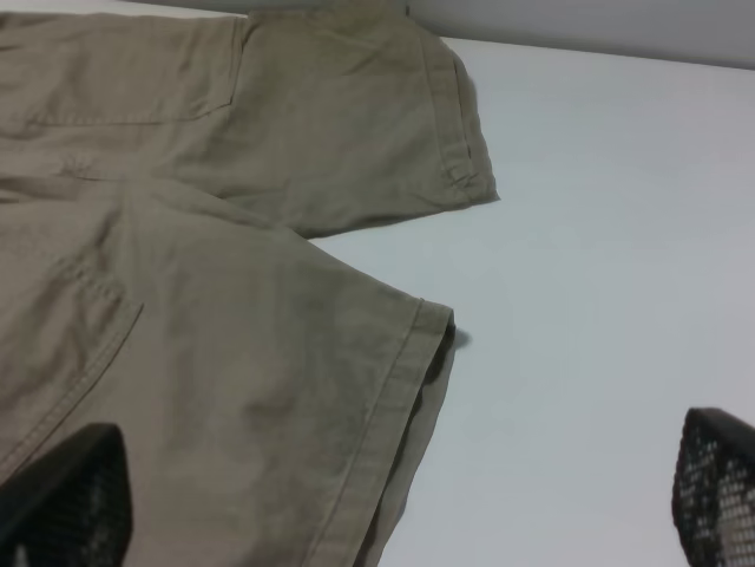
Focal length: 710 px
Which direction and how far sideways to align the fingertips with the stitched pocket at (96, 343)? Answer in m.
0.167 left
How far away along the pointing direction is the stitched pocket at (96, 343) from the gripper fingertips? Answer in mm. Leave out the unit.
278
